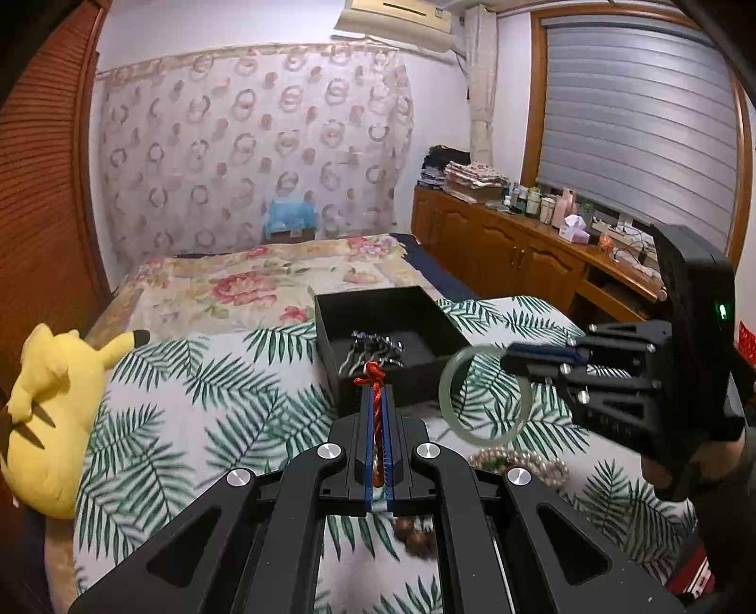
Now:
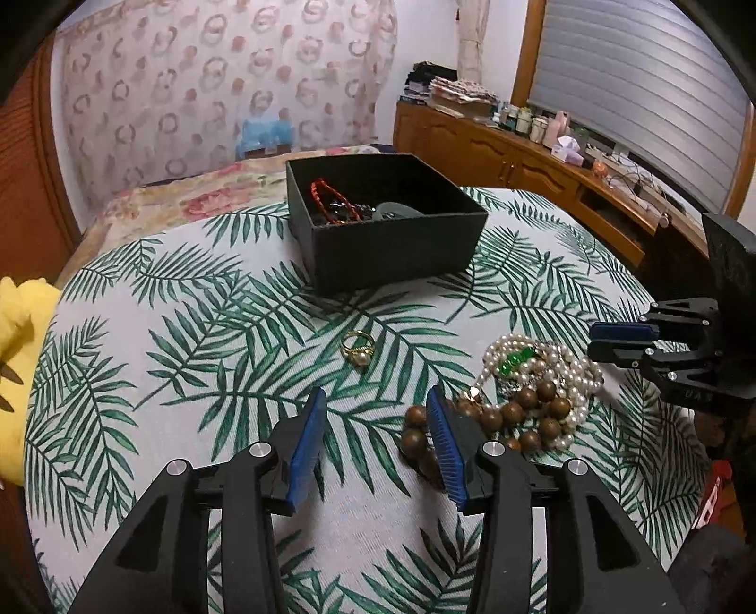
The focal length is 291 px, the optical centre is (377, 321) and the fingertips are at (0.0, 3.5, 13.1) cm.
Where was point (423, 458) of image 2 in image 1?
[409, 537]
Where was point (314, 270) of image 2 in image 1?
[338, 397]
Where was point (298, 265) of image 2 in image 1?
[324, 387]
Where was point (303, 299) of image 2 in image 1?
[329, 418]
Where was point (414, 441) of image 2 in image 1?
[404, 526]
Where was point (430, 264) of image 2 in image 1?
[428, 393]
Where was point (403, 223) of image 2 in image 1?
[406, 371]
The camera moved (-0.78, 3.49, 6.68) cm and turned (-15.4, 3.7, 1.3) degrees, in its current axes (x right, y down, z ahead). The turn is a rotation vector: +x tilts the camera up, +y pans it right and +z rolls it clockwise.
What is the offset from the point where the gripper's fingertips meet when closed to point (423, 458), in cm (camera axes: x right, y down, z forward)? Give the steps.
In image 1: (409, 537)
Lens distortion: too large to triangulate
Depth ≈ 12.8 cm
Right of the camera ≈ 2.2 cm
Down from the camera ≈ 6.6 cm
From the fingertips = (right, down, depth) - fingertips = (2.2, 6.6, 12.8) - (0.0, 3.5, 13.1) = (2.2, 3.1, -0.3) cm
Is that point where the fingertips would close? no
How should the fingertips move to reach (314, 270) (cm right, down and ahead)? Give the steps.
In image 1: (338, 397)
Lens distortion: too large to triangulate
Depth ≈ 17.6 cm
Right of the camera = (x - centre x) · depth / focal length = (314 - 377) · 17.6 / 291 = -3.8 cm
Down from the camera = (y - centre y) · depth / focal length = (270 - 321) · 17.6 / 291 = -3.1 cm
From the fingertips = (right, down, depth) - fingertips = (-3.8, -3.1, 17.6) - (0.0, 3.5, 13.1) = (-3.8, -6.6, 4.5) cm
Is that point where the fingertips would close? no
